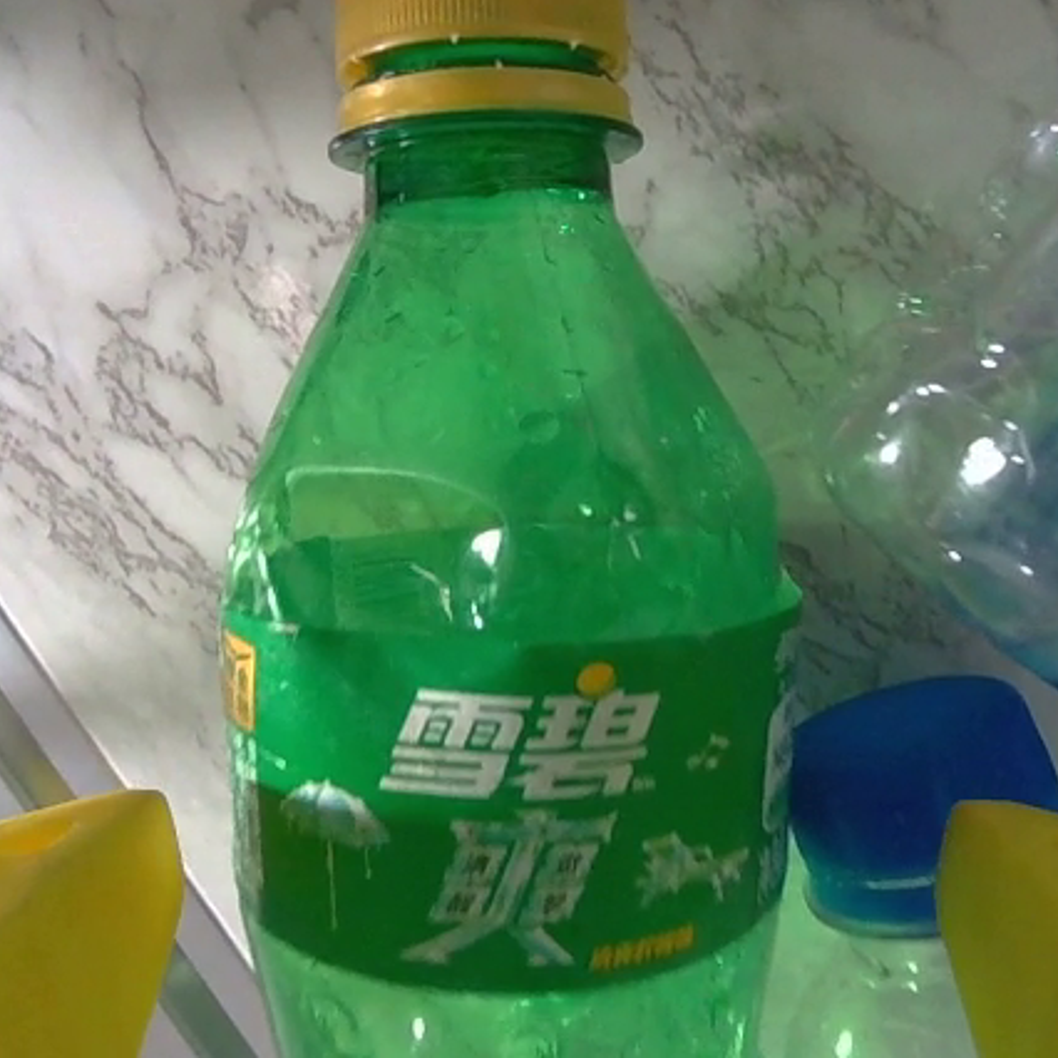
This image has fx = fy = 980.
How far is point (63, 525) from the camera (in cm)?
15.1
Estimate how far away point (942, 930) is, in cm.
9.3
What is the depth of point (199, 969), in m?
0.160
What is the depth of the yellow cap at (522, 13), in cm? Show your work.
Real size ≈ 2.9 cm
Edge pixels: (335, 19), (625, 11)
Size in pixels = sqrt((625 - 335)^2 + (19 - 11)^2) = 290 px
Depth = focal length * real size / size in pixels = 980 * 2.9 / 290 = 9.8 cm
